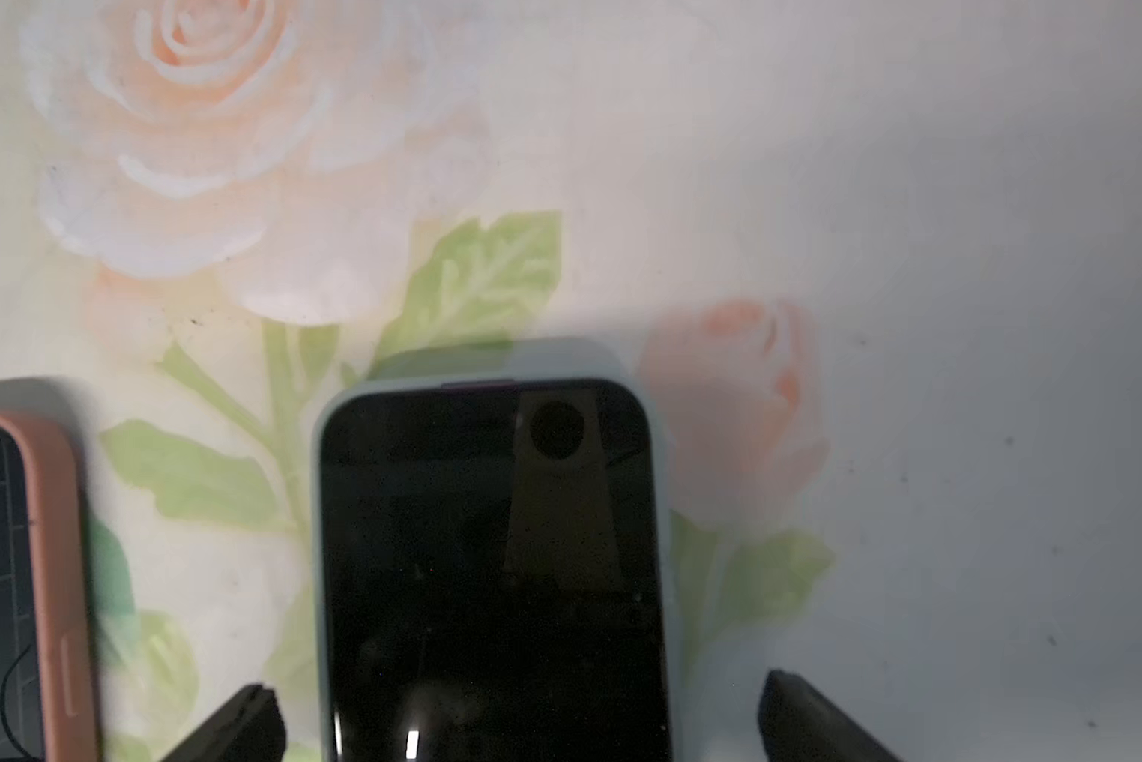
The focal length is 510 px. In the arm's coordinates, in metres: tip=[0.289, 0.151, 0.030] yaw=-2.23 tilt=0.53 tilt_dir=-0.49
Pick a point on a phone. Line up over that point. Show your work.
Phone: at (497, 643)
Where the gripper would land: (513, 684)
Offset right in the image ≈ -0.003 m
Offset up in the image ≈ 0.008 m
Image right, in the arm's axes = (cos(yaw), sin(yaw)) = (cos(-2.23), sin(-2.23)) = (-0.612, -0.790)
Image up, in the arm's axes = (-sin(yaw), cos(yaw)) = (0.790, -0.612)
Move = offset right × image right + offset up × image up = -0.003 × (-0.612, -0.790) + 0.008 × (0.790, -0.612) = (0.008, -0.003) m
New position = tip + move = (0.289, 0.151) + (0.008, -0.003) = (0.297, 0.148) m
Distance to move = √(0.008² + (-0.003)²) = 0.009 m
Lined up already (within 0.02 m)? 0.009 < 0.02, so yes
